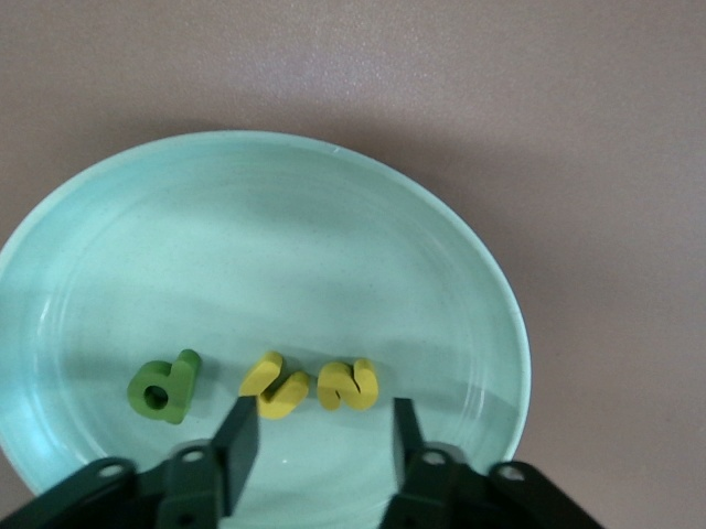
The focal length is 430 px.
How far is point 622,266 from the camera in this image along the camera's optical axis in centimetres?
16.9

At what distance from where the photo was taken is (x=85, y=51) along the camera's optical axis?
0.142 m

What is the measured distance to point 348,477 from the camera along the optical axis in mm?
196

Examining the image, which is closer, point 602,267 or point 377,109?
point 377,109

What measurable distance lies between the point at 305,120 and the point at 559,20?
0.300ft

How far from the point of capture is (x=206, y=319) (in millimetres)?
170

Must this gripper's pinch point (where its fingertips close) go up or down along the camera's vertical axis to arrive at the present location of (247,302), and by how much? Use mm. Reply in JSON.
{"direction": "up", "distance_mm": 45}

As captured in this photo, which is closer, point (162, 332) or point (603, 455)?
point (162, 332)

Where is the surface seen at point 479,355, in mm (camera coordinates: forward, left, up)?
(167, -49, -35)

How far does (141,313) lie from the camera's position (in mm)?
169

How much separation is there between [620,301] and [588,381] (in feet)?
0.129

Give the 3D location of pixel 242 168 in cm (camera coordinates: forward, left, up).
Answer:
(14.4, 3.8, 3.3)

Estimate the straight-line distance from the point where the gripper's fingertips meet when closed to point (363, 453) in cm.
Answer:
4.1

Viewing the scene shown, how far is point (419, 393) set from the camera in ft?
0.595

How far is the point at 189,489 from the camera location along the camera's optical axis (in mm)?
101

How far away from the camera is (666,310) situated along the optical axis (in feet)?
0.578

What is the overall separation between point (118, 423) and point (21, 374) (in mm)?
43

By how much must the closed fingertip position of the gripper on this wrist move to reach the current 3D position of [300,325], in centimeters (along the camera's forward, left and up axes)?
(0.8, 1.1, 3.6)

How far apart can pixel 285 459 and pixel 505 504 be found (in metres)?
0.121

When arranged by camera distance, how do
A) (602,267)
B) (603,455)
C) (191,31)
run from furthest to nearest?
(603,455) → (602,267) → (191,31)

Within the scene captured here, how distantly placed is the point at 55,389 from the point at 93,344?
2.5cm

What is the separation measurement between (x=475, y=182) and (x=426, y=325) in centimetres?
5.9

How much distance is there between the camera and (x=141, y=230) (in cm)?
15.5

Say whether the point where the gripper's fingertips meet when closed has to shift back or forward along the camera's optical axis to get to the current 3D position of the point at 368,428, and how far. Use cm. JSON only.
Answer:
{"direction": "forward", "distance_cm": 2.4}

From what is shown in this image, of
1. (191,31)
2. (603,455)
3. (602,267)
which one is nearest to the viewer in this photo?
(191,31)

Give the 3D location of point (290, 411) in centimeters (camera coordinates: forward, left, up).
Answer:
(18.5, 2.8, -6.3)
